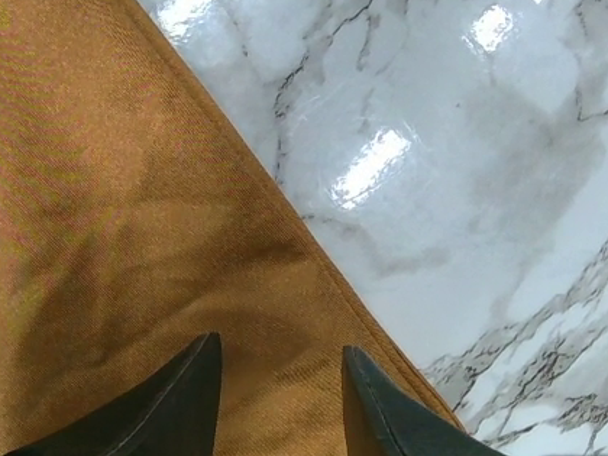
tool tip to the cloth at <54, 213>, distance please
7.5 centimetres
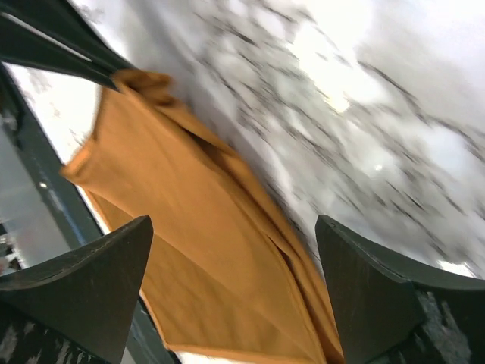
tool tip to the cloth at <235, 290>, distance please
9.6 centimetres
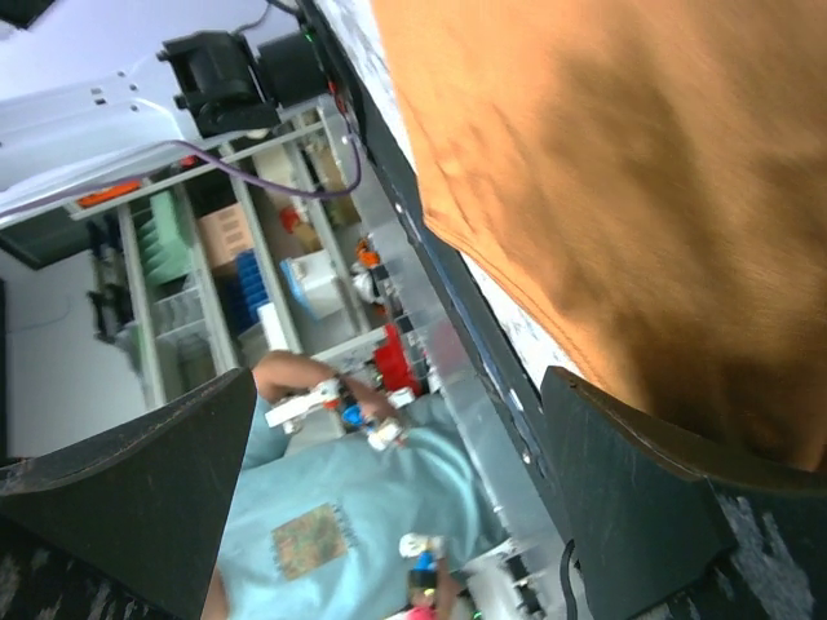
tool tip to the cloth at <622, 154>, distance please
8.4 centimetres
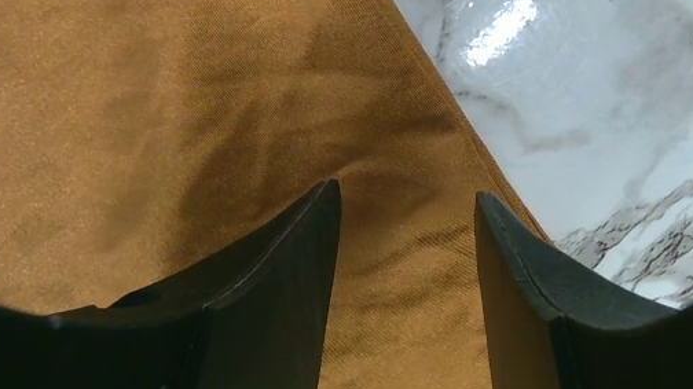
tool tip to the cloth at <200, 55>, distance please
7.4 centimetres
